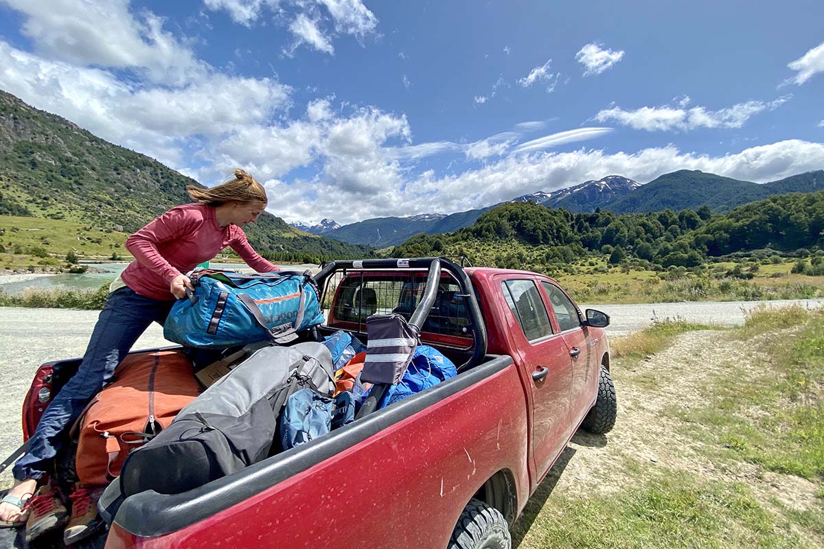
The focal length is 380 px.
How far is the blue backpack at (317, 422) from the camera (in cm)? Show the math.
Edge pixels: (279, 427), (357, 397)
Physical size ≈ 34.3 cm
Size in pixels = √((357 − 279)² + (427 − 397)²) = 84 px
Depth = focal length × physical size / size in pixels = 380 × 34.3 / 84 = 155.2 cm
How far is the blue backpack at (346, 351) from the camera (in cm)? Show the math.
Edge pixels: (333, 369), (365, 346)
Physical size ≈ 28.1 cm
Size in pixels = √((365 − 333)² + (369 − 346)²) = 39 px
Depth = focal length × physical size / size in pixels = 380 × 28.1 / 39 = 273.8 cm
